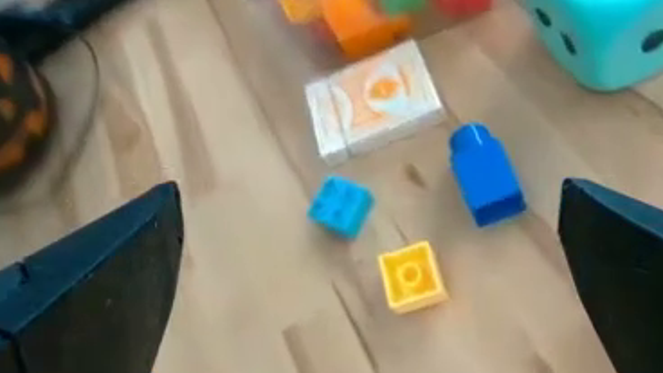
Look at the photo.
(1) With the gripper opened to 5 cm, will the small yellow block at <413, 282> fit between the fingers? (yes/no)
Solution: Yes
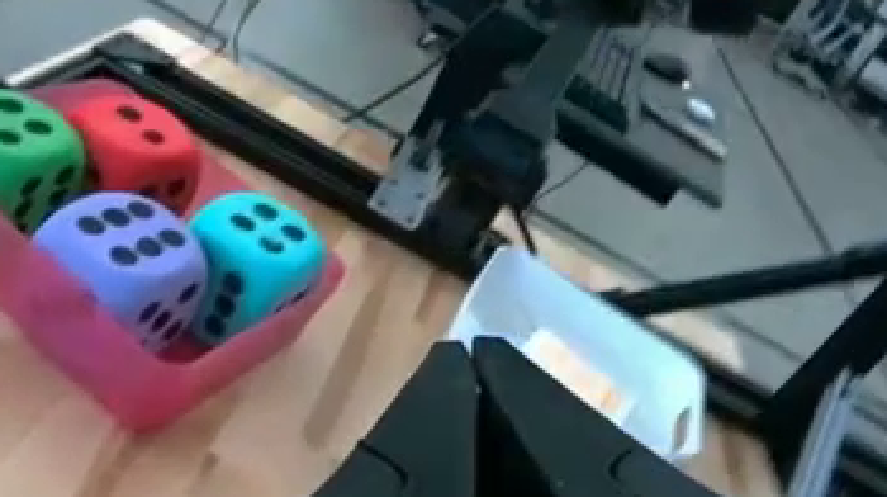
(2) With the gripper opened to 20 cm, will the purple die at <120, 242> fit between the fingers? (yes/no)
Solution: Yes
